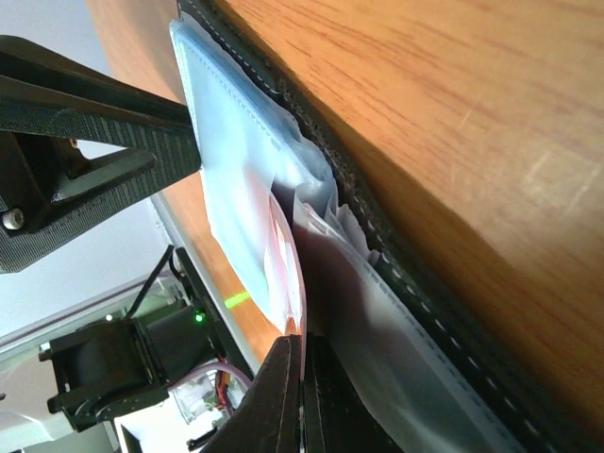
how far is it the surface at (225, 280) to the surface at (392, 332)
Answer in cm. Round it.
About 21 cm
The surface at (225, 280) farther than the surface at (226, 167) by? Answer in cm. Round it.
About 15 cm
Need to know if the surface at (392, 332) is further from the camera than the surface at (150, 24).
No
Where along the depth axis is the surface at (70, 236), counting from the camera? Answer in cm. Round it.
About 13 cm
I need the actual distance from the surface at (150, 24) to the surface at (70, 236), not the on-screen one. Answer in cm. Round it.
About 10 cm
What is the distance between the camera and the surface at (306, 379)? Answer in cm. Round it.
About 8 cm
What distance is there between the surface at (226, 167) and the surface at (331, 321)? Answer in cm. Round it.
About 6 cm
